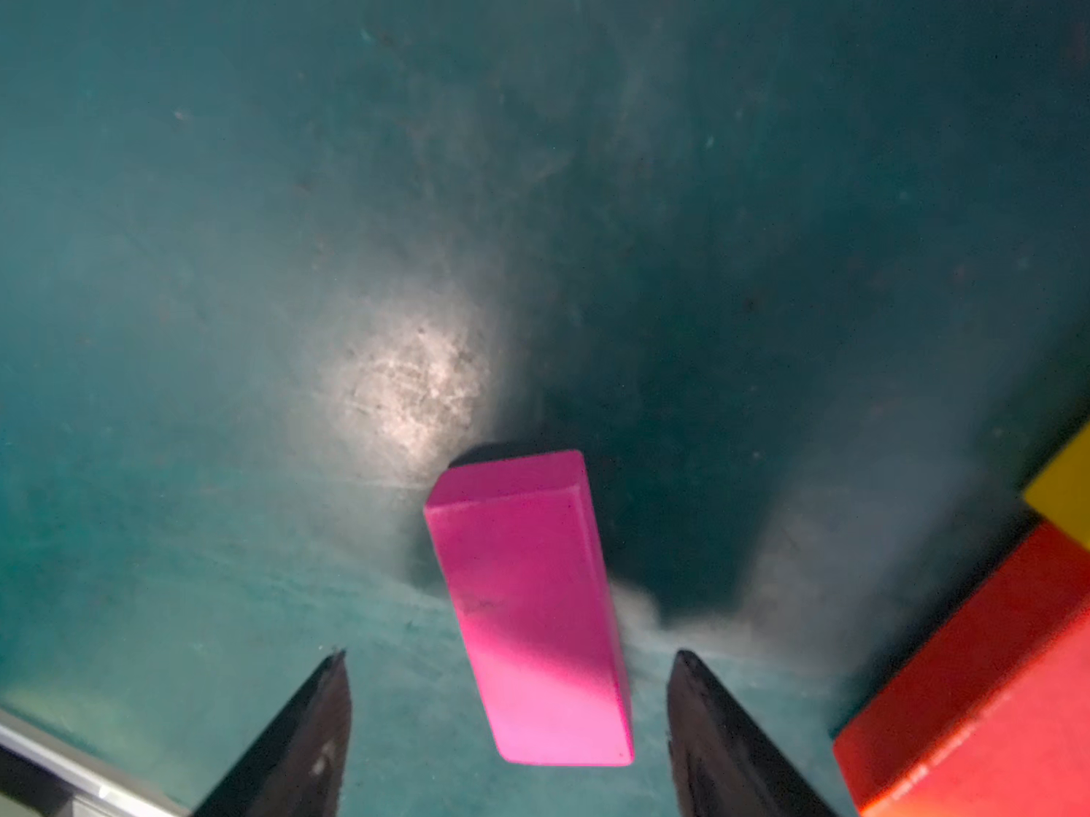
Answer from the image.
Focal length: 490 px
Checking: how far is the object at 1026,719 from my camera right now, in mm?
Roughly 81 mm from the viewpoint.

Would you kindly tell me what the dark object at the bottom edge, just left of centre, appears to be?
It appears to be one of the gripper's dark fingers.

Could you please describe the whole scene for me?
A pink rectangular block lies on a worn, teal-green surface, between the two dark fingertips of a gripper. Parts of a red object and a yellow object show at the right edge, and a pale metallic-looking edge crosses the lower left corner. A bright glare falls on the surface near the block.

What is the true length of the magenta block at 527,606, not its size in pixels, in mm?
I'd put the magenta block at 527,606 at 62 mm.

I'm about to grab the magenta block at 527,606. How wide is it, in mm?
About 29 mm.

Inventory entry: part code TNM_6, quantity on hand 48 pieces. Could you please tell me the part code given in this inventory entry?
The part code is TNM_6.

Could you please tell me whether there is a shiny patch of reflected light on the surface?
Yes, there is.

